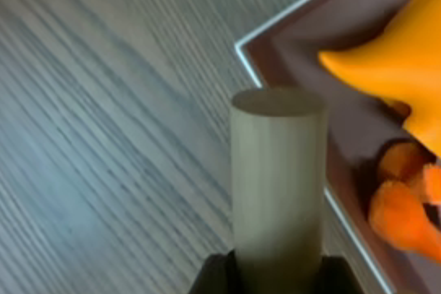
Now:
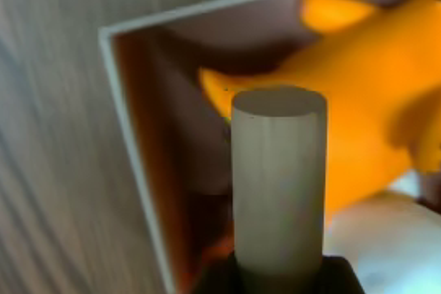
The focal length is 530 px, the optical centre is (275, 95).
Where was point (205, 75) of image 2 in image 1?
[323, 57]
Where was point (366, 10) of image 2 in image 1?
out of view
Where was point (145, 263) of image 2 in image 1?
[331, 228]
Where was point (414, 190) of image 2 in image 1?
out of view
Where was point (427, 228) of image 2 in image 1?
out of view
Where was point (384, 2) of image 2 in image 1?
out of view
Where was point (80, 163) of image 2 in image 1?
hidden
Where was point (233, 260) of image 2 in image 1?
on the gripper
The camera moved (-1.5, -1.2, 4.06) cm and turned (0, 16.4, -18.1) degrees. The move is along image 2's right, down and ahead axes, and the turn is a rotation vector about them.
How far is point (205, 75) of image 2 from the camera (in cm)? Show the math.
Same point in image 1: (323, 57)
Lens distortion: small
Corrected for the turn = (323, 57) rotated by (0, -16.4, 18.1) degrees = (182, 49)
Disparity in y = 49 - 75 = -26 px
Pixels from centre = 49 - 95 = -46 px
Depth = (focal length * move down - pixels from centre * move ahead) / disparity = (530 * (-1.2) - (-46) * 4.06) / (-26) = (-636 - (-186.76)) / (-26) = -449.24 / (-26) = 17.3 cm
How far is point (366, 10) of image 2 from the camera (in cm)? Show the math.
Same point in image 1: out of view, so can't triangulate
Depth: about 21.4 cm
